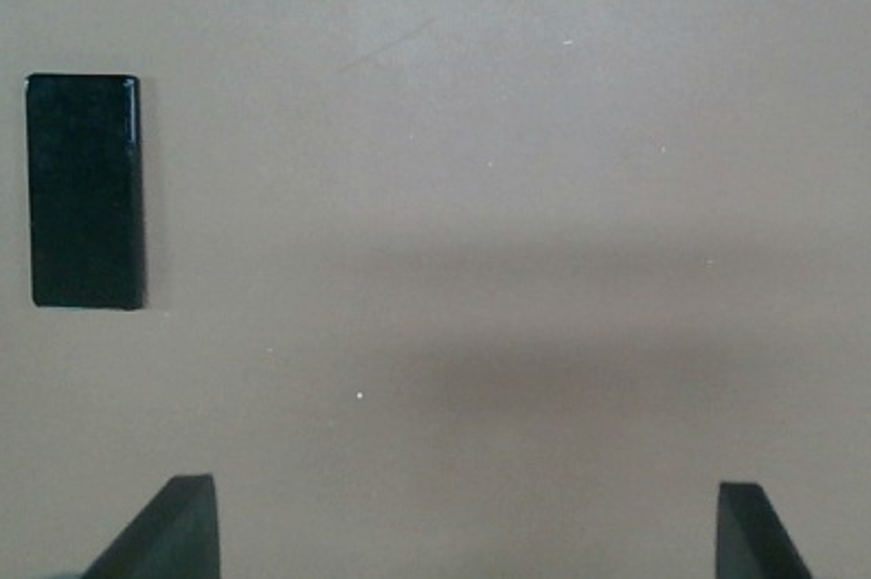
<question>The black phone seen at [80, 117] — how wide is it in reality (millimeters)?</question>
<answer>Around 75 millimeters</answer>
